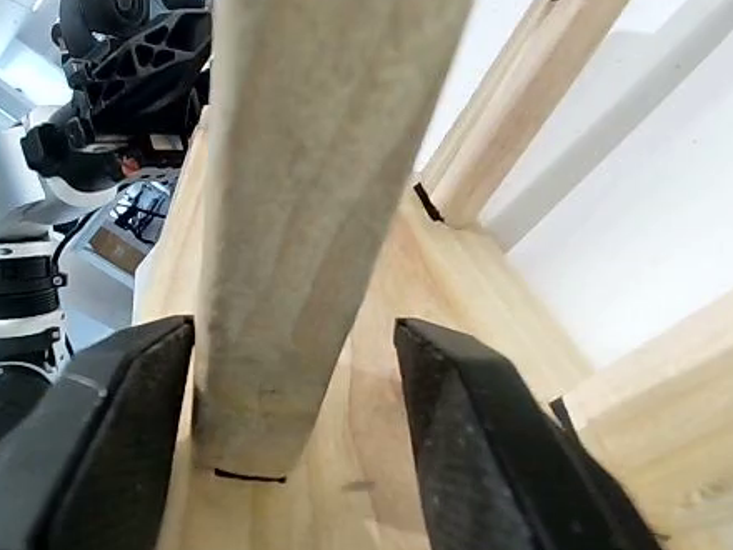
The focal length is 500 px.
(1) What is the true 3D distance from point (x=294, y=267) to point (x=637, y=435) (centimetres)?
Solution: 7.1cm
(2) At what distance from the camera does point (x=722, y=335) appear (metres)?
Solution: 0.089m
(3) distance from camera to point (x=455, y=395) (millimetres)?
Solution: 73mm
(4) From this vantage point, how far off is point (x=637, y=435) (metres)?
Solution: 0.097m
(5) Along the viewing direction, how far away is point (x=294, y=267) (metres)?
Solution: 0.070m
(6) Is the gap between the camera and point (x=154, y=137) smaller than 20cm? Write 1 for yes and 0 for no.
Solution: 0
